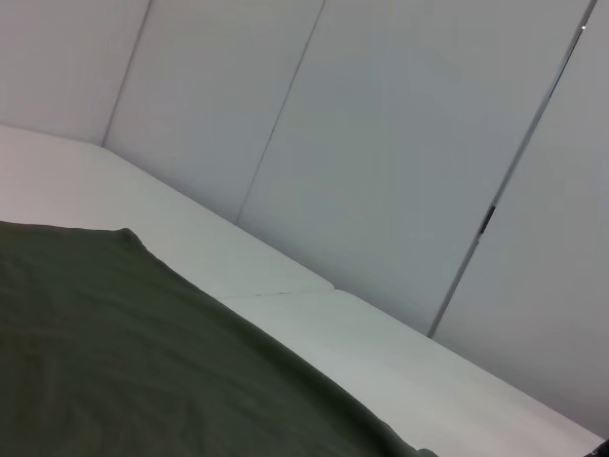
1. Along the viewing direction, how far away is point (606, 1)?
81.8 cm
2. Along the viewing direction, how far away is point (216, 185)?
111.0 cm
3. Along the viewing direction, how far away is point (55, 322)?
47.4 cm
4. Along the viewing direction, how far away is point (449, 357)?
83.5 cm
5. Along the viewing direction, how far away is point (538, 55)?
85.5 cm
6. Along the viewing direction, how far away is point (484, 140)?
89.0 cm
